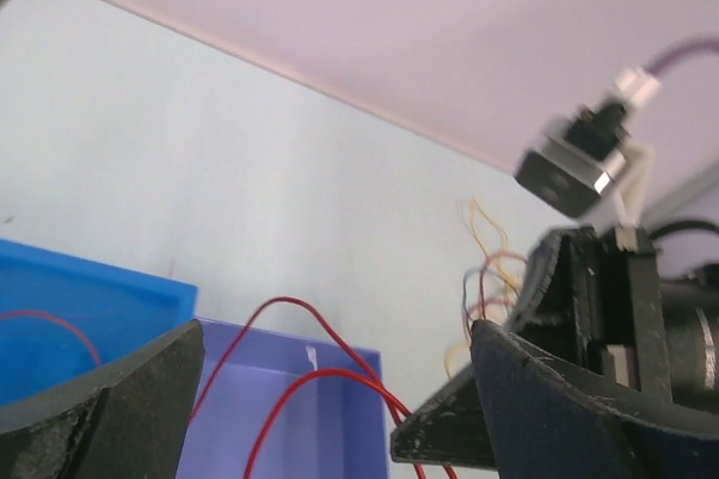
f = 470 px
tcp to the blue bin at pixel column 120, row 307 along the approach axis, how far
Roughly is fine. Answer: Roughly 4 in.
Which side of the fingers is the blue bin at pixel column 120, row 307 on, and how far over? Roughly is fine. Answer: Looks like 6 in left.
